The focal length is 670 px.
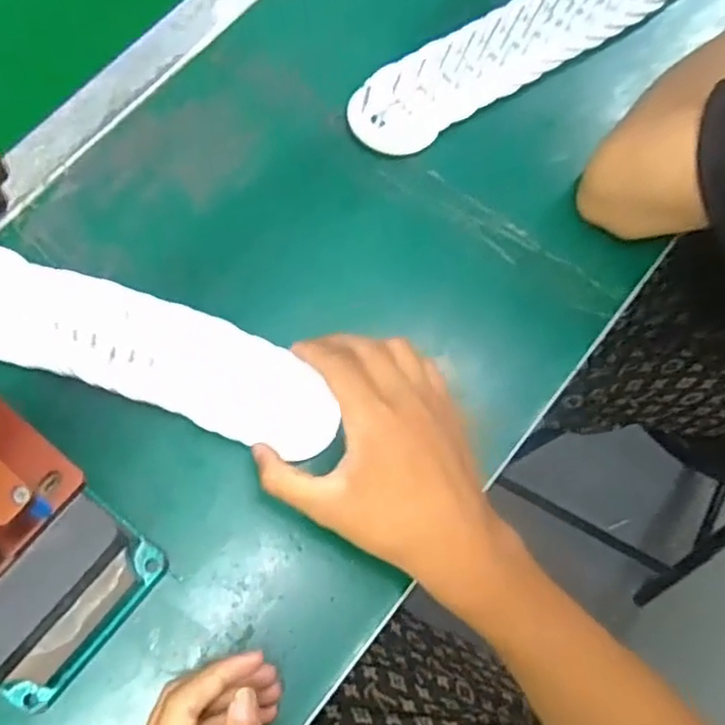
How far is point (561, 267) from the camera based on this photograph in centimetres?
48.0

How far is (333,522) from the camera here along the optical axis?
345 mm

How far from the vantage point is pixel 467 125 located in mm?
507

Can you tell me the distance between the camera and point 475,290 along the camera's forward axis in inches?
18.90

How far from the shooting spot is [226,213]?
0.45 meters

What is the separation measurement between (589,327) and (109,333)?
1.009 feet

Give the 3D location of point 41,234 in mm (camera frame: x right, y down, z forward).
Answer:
(-212, -83, 417)

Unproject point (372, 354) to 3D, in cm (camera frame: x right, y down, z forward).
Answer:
(0.1, -0.2, 37.2)

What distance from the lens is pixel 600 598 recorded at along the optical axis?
116.6 cm

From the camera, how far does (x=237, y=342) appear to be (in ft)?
1.30

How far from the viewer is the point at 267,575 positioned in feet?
1.20

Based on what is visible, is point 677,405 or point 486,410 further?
point 677,405

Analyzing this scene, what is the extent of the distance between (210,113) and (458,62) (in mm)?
171

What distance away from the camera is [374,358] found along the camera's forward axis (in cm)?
36.9

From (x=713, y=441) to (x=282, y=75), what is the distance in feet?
1.86

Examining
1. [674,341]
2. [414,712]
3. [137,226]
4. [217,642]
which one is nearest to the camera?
[217,642]

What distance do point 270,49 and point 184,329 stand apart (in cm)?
24.2

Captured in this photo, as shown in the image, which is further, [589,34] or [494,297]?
[589,34]

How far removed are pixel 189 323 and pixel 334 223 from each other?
13.0cm

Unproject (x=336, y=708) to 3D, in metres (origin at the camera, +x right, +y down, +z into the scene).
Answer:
(-0.022, 0.258, 0.469)

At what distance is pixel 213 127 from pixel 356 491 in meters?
0.28

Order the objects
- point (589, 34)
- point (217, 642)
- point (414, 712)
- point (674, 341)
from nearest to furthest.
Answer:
point (217, 642) < point (414, 712) < point (589, 34) < point (674, 341)

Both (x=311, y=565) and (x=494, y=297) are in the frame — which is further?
(x=494, y=297)
